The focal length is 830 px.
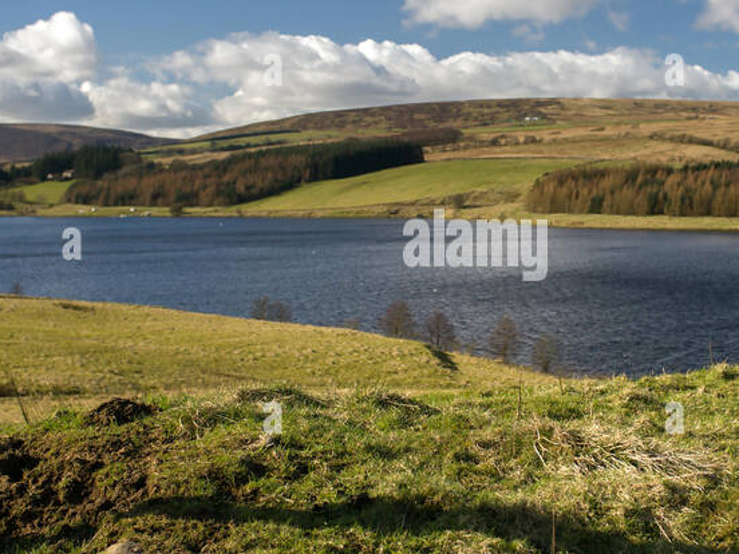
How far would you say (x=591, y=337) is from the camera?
41.2 m

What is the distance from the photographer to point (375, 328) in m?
49.6

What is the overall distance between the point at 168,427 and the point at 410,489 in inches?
98.1

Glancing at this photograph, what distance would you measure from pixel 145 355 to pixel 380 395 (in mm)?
21829

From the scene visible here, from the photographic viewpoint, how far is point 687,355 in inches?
1380

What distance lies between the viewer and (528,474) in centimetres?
733

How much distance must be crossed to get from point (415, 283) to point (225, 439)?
59.7 meters

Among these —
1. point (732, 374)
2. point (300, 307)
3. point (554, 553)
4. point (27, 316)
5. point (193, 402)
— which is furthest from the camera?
point (300, 307)

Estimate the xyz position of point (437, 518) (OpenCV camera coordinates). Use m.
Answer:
(0.57, 1.96, 6.57)

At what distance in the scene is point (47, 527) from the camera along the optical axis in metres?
6.58

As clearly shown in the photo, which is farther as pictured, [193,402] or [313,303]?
[313,303]

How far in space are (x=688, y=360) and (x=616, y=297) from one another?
21555 millimetres

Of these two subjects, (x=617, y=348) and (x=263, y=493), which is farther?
(x=617, y=348)

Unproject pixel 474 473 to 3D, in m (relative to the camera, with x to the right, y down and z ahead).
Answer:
(0.97, 1.79, 7.37)

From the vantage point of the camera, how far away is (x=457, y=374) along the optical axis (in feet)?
92.4

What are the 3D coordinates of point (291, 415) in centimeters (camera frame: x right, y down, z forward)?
(-75, 141, 845)

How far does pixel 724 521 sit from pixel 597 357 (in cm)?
3099

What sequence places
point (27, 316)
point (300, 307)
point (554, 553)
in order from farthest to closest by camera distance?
point (300, 307) → point (27, 316) → point (554, 553)

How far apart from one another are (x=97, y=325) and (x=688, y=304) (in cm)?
3466

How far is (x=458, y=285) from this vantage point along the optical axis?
6631 centimetres

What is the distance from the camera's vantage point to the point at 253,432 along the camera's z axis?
7787 millimetres

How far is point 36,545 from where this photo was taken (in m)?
6.37

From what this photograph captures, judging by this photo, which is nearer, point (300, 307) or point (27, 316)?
point (27, 316)
